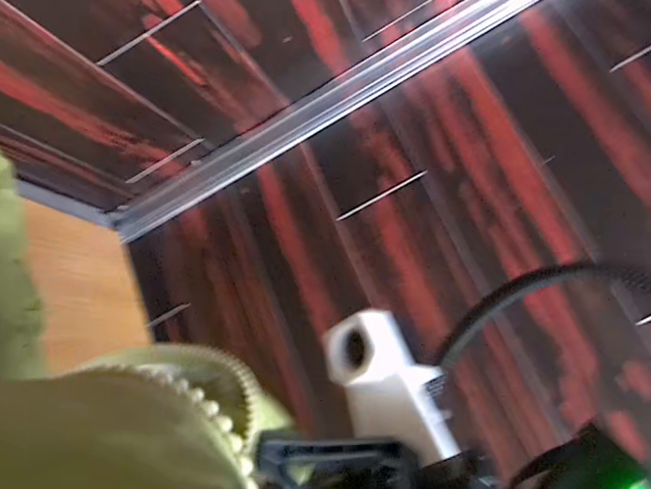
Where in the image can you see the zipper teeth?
(209, 399)

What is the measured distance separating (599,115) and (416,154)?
194 millimetres

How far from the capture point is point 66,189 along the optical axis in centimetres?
72.3

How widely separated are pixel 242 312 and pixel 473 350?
266 millimetres

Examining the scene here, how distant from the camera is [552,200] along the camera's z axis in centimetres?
71.6

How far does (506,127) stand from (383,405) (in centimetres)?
46.9

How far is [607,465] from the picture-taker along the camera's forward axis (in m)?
0.34

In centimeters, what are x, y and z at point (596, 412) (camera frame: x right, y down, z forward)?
(25.2, 14.5, 67.5)

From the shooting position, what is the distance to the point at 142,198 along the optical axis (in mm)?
816

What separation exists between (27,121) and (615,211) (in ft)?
1.97

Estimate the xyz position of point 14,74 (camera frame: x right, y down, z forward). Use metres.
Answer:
(-0.273, -0.139, 0.506)

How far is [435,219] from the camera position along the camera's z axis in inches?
29.34

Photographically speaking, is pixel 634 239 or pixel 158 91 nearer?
pixel 158 91

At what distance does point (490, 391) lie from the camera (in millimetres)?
702

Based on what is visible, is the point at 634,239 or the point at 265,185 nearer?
the point at 634,239

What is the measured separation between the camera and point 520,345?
70.1cm

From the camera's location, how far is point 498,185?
0.73 metres

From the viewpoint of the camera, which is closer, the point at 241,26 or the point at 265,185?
the point at 241,26
